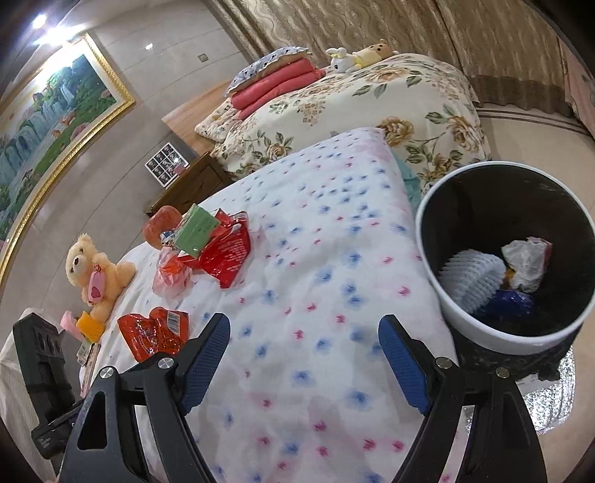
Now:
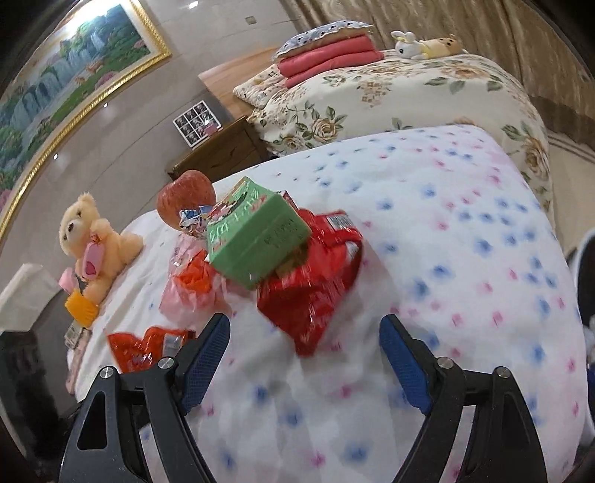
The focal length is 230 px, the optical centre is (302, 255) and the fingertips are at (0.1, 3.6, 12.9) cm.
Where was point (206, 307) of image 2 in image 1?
[179, 282]
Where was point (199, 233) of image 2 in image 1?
[174, 245]
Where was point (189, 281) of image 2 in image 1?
[168, 269]
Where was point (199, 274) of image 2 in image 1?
[174, 265]
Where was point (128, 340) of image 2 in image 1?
[137, 319]
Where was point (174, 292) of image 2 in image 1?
[160, 276]
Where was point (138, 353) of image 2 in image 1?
[147, 325]
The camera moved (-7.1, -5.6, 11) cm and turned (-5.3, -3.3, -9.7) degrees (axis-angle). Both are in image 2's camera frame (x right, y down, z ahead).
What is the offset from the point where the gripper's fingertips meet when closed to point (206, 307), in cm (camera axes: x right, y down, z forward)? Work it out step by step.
Same point in image 1: (179, 282)
Lens distortion: noticeable, but triangulation still works here
Without the rotation = (179, 282) rotated by (5.3, 3.3, 9.7) degrees = (195, 241)
Parallax in y = 241 - 307 = -66 px
Pixels from centre = 241 - 255 = -14 px
Depth = (focal length * move down - pixels from centre * move ahead) / parallax = (230 * (-5.6) - (-14) * 11) / (-66) = (-1288 - (-154)) / (-66) = -1134 / (-66) = 17.2 cm
Right of the camera: about -7.9 cm
Down from the camera: about 4.3 cm
Offset = (right, down, depth) - fingertips = (-7.9, 4.3, 17.2) - (0.1, 3.6, 12.9) = (-8.0, 0.7, 4.3) cm
Between the fingers? no
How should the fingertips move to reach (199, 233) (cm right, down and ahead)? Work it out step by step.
Same point in image 1: (174, 245)
Lens distortion: too large to triangulate
Depth: about 23.8 cm
Right of the camera: about -11.5 cm
Down from the camera: about -2.4 cm
Offset = (right, down, depth) - fingertips = (-11.5, -2.4, 23.8) - (0.1, 3.6, 12.9) = (-11.6, -6.0, 10.9) cm
Between the fingers? no
